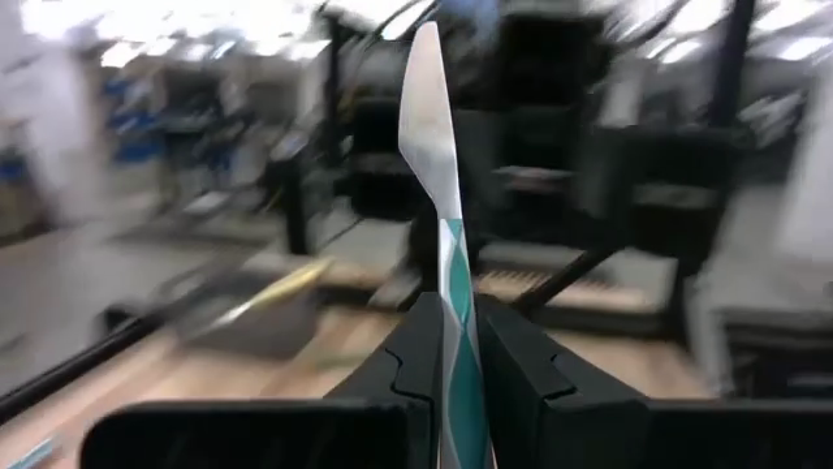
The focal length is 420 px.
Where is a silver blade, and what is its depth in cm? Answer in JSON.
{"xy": [426, 129], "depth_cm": 13.6}
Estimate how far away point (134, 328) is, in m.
0.564
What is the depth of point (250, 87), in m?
4.117
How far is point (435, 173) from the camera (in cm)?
12.7
